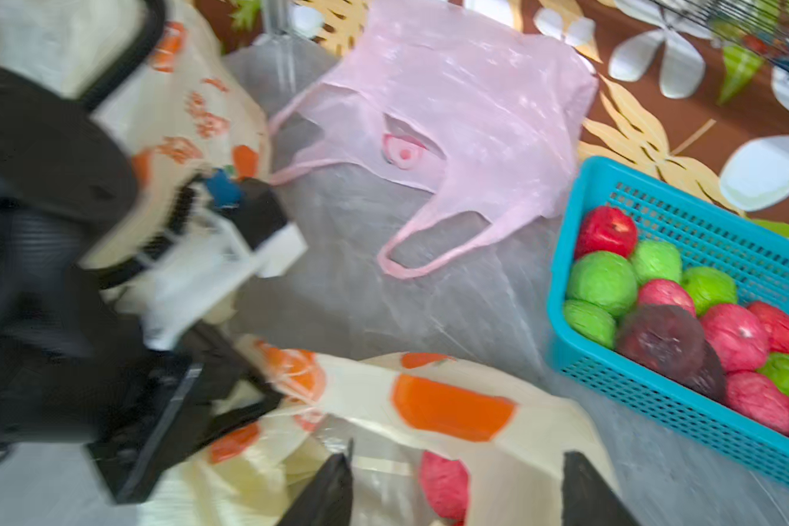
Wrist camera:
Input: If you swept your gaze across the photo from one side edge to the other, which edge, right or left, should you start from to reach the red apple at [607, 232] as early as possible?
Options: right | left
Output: right
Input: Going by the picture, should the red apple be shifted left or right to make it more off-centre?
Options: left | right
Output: right
